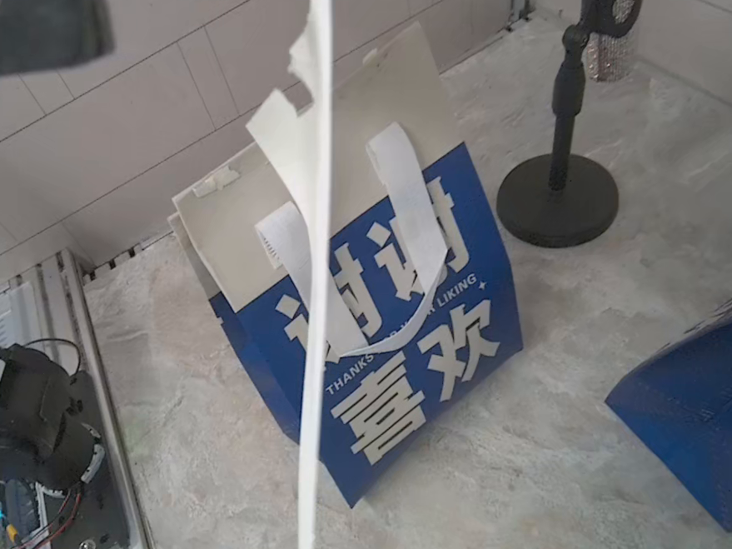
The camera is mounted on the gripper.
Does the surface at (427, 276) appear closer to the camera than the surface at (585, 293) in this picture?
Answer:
Yes
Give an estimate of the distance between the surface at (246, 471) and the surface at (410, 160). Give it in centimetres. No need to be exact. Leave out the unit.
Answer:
30
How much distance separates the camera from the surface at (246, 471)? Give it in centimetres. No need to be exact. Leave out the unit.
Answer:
50
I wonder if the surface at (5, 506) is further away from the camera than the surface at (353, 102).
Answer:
Yes
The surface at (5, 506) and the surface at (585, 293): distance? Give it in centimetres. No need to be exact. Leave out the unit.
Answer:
59
